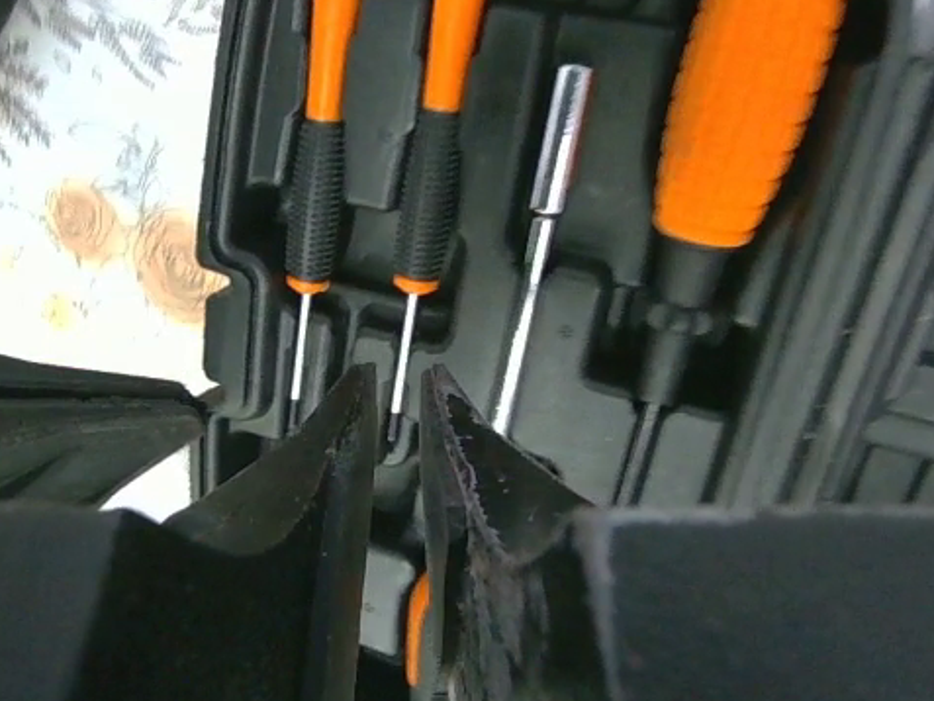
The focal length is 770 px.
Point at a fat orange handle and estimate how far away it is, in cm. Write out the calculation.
Location: (774, 0)
Opposite edges: (682, 65), (813, 104)
Apparent size = sqrt((813 - 682)**2 + (104 - 65)**2) = 137 px
Real size ~ 2.8 cm
Depth = focal length * real size / apparent size = 770 * 2.8 / 137 = 15.7 cm
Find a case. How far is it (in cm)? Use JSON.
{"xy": [852, 369], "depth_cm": 16.3}
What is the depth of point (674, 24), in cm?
16.2
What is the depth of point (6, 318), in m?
0.279
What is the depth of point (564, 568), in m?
0.035
